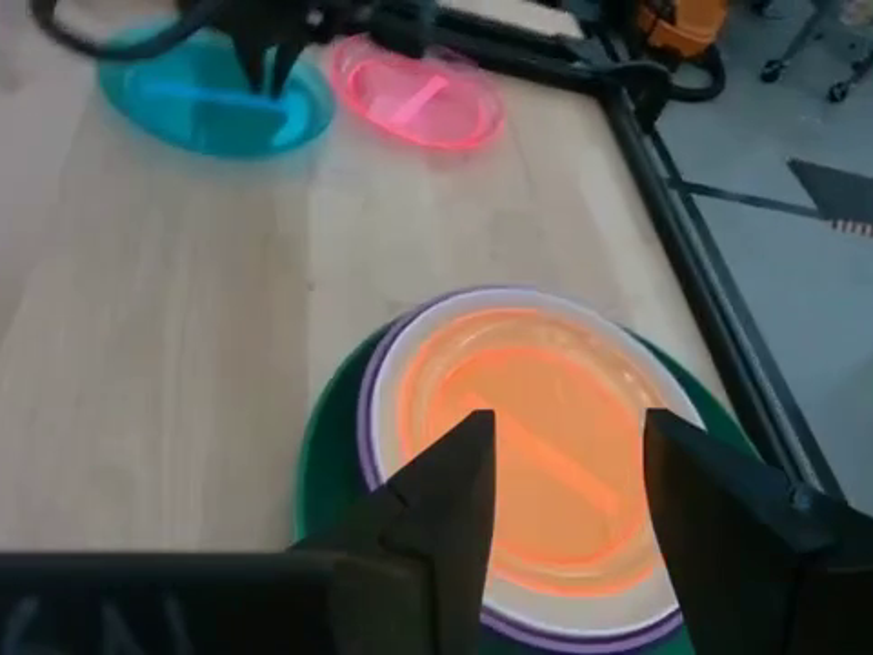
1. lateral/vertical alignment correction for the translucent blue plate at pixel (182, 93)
Shift it 0.244 m left and 0.068 m up.
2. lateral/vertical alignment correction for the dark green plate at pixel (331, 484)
Shift it 0.086 m left and 0.091 m down.
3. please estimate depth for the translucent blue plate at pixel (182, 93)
I'd say 0.411 m.
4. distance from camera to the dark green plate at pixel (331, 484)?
Roughly 0.245 m.
